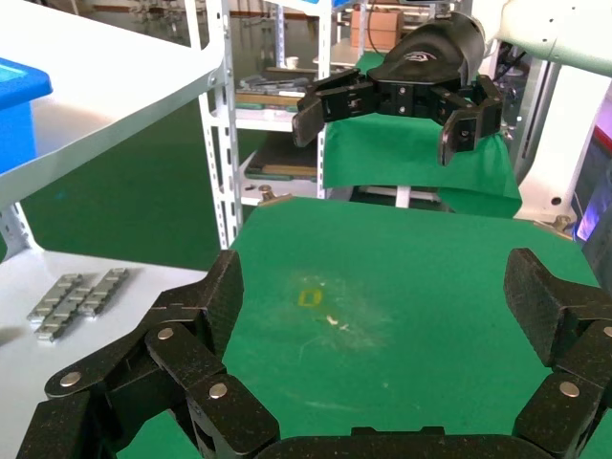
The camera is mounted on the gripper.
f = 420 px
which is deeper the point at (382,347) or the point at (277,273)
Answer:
The point at (277,273).
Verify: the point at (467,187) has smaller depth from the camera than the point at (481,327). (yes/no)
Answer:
No.
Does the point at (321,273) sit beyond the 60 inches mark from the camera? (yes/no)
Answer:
No.
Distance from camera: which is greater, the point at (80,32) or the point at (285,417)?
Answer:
The point at (80,32).
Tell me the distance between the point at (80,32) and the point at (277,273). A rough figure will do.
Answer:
17 inches.
